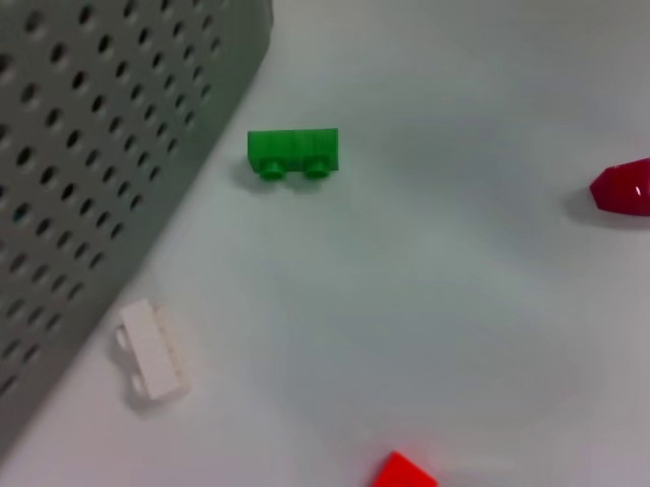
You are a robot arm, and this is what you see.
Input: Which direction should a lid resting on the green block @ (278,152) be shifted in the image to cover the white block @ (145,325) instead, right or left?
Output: left
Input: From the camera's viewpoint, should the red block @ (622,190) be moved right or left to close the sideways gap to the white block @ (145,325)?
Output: left
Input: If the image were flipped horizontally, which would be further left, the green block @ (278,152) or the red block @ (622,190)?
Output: the red block
